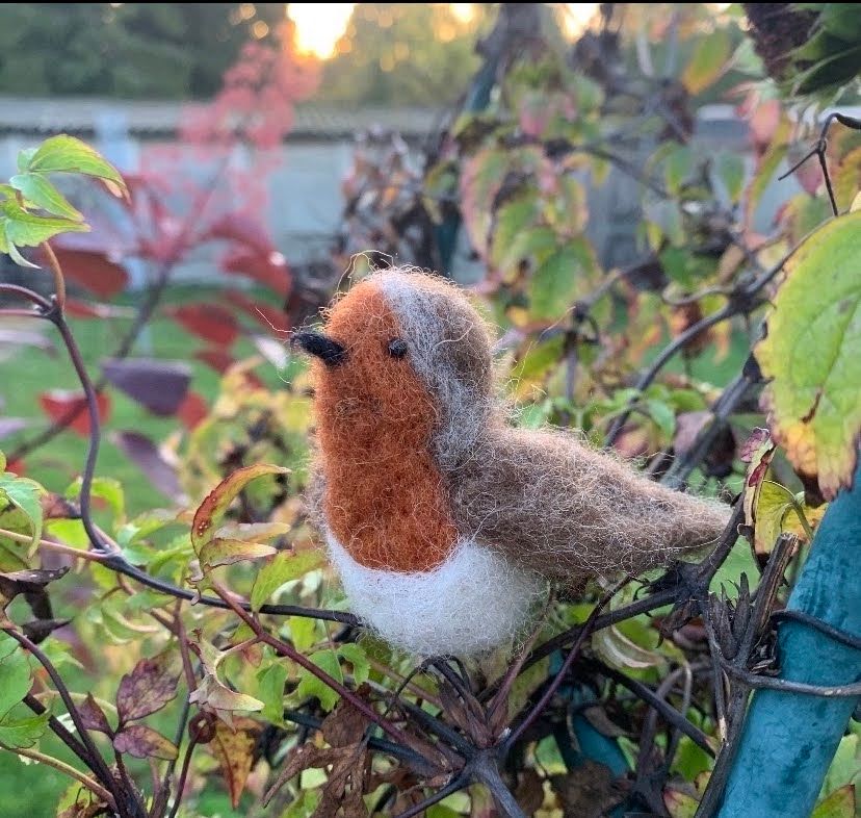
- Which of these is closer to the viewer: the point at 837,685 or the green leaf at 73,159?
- the point at 837,685
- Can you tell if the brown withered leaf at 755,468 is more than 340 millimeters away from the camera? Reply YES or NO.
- NO
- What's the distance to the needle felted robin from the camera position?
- 265 millimeters
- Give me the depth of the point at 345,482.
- 267 millimeters
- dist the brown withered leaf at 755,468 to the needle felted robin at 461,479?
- 59 millimeters
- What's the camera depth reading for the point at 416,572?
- 263 millimeters
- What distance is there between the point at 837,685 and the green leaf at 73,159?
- 176 millimeters
